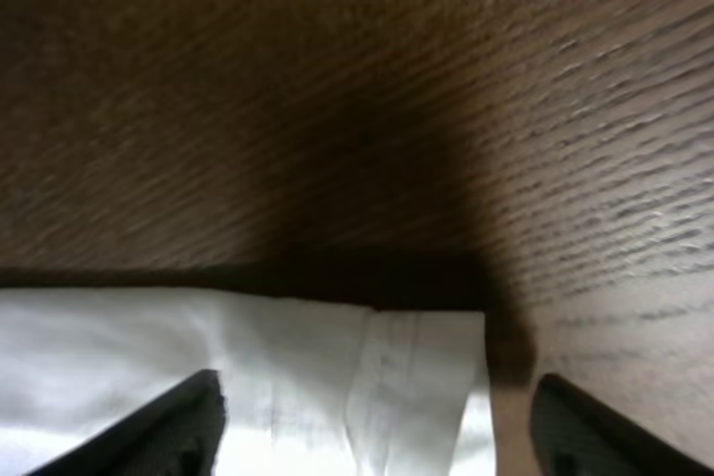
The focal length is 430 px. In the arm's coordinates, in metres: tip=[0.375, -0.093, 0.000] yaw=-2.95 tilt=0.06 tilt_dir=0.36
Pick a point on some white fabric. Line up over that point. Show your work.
White fabric: at (352, 381)
Spot straight below the gripper: (377, 383)
Error right in the picture ≈ -0.006 m
Error up in the picture ≈ 0.000 m
Picture right, in the arm's axes = (cos(yaw), sin(yaw)) = (cos(-2.95), sin(-2.95)) = (-0.982, -0.190)
Picture up, in the arm's axes = (-sin(yaw), cos(yaw)) = (0.190, -0.982)
Move = error right * picture right + error up * picture up = -0.006 * (-0.982, -0.190) + 0.000 * (0.190, -0.982) = (0.006, 0.001) m
Goal = tip + move = (0.375, -0.093) + (0.006, 0.001) = (0.381, -0.092) m
Distance to move = sqrt(0.006^2 + 0.001^2) = 0.006 m
Lined up to begin with (within 0.02 m)? 0.006 < 0.02, so yes
